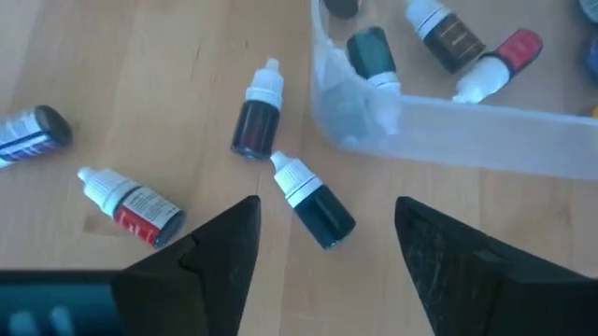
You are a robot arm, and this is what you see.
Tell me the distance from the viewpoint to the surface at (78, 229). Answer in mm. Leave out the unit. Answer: 135
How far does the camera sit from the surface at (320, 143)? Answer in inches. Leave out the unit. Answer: 5.9
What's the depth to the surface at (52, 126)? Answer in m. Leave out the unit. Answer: 0.132
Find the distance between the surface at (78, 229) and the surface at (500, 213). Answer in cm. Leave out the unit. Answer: 20.1
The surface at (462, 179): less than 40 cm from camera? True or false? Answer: true
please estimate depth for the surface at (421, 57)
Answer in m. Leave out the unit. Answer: 0.164
